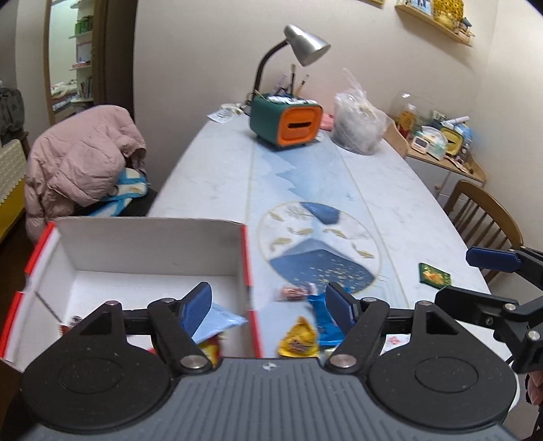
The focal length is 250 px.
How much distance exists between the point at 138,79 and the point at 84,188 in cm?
65.1

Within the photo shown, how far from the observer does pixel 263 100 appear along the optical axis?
2.192 ft

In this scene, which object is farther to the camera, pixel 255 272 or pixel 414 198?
pixel 414 198

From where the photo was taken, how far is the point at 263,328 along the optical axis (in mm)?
325

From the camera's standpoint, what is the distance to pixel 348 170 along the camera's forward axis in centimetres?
72.5

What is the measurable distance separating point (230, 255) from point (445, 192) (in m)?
1.151

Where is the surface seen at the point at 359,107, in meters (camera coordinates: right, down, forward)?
(0.313, -0.407, 0.766)

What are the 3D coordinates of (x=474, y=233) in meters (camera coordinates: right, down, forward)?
(0.987, 0.037, 0.923)

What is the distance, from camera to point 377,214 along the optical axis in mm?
575

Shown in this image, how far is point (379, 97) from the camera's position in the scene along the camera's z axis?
1.050 m

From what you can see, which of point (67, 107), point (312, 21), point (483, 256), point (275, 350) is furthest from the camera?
point (67, 107)

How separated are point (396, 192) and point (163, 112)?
1.114m

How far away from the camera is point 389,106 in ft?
3.493

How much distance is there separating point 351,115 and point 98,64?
252.1cm

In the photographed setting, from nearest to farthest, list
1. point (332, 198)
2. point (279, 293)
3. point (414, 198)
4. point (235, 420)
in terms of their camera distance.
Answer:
point (235, 420), point (279, 293), point (332, 198), point (414, 198)

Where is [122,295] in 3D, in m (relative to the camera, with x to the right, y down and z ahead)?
(-0.211, 0.101, 0.315)

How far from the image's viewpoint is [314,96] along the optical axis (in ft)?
3.514

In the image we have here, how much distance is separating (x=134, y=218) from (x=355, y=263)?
1.215 ft

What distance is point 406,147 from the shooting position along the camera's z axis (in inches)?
35.25

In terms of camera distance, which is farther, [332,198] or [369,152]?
[369,152]

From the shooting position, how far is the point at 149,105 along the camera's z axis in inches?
42.64

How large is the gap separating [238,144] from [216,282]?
19.25 inches

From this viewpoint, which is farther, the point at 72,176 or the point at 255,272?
the point at 72,176
